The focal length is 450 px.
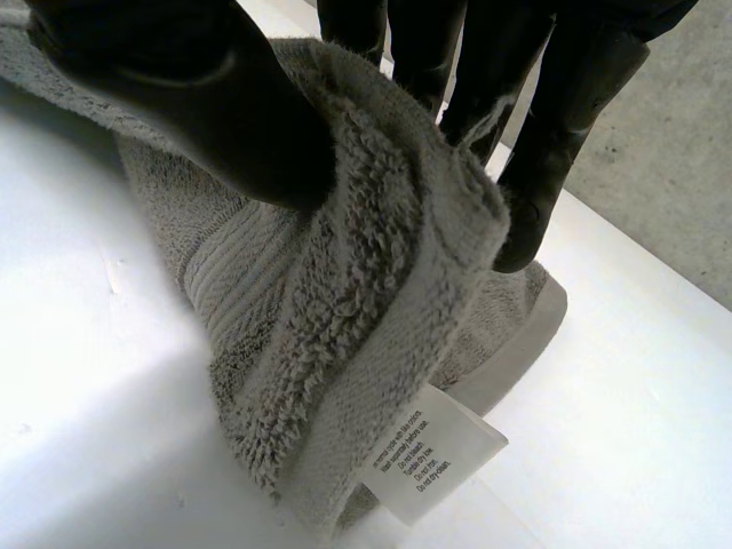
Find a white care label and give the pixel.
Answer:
[429,452]

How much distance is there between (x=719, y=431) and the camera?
315 mm

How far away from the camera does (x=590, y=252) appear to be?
0.492 metres

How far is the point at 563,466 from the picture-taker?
0.228 m

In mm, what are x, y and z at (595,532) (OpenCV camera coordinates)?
(108, 121, 206)

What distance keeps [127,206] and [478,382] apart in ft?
0.624

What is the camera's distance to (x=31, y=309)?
165 millimetres

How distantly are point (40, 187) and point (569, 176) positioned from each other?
632 mm

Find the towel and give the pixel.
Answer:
[378,287]

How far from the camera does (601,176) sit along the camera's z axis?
2.032 feet

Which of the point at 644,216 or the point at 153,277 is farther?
the point at 644,216

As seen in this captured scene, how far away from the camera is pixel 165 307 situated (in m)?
0.186

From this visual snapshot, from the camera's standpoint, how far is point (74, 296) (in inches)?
6.87

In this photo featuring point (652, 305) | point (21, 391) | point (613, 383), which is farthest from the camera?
point (652, 305)

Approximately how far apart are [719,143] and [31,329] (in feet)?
2.253

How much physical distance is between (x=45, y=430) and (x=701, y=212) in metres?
0.688

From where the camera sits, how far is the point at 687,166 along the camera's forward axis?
0.559 metres

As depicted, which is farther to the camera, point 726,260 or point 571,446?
point 726,260

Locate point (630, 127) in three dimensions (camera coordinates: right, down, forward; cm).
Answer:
(35.1, -18.7, 58.4)
